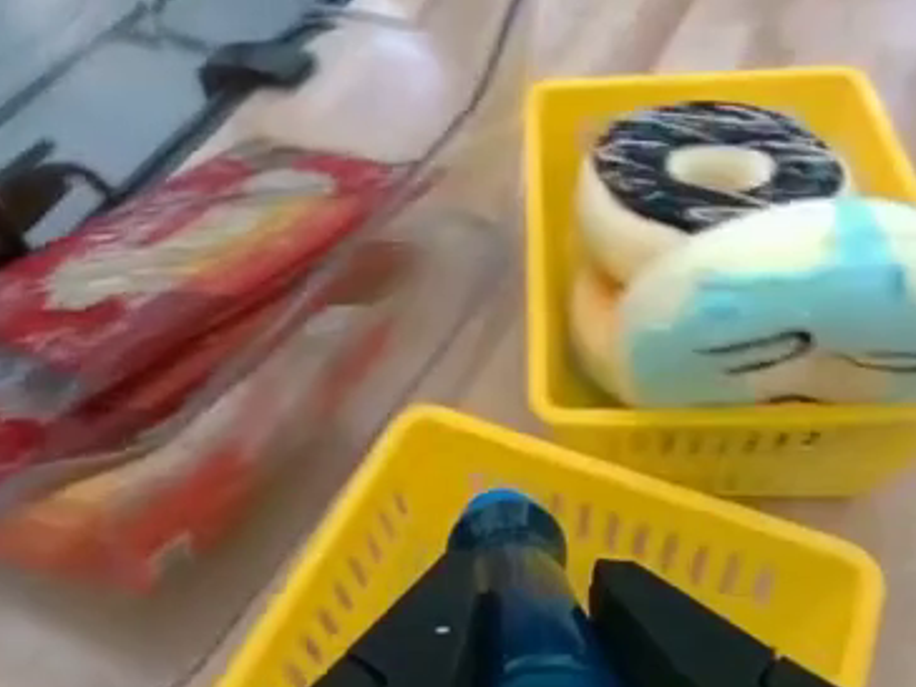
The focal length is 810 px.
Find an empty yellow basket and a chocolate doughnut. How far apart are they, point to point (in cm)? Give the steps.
Empty yellow basket: at (781, 575), depth ≈ 17.5 cm
Chocolate doughnut: at (713, 154), depth ≈ 24.0 cm
Difference across the image ≈ 11.5 cm
Depth difference = 24.0 - 17.5 = 6.5 cm
Straight-line distance = sqrt(difference across the image^2 + depth difference^2) = sqrt(11.5^2 + 6.5^2) = 13.2 cm
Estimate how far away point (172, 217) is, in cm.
27.6
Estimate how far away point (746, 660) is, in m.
0.073
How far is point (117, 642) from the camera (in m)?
0.227
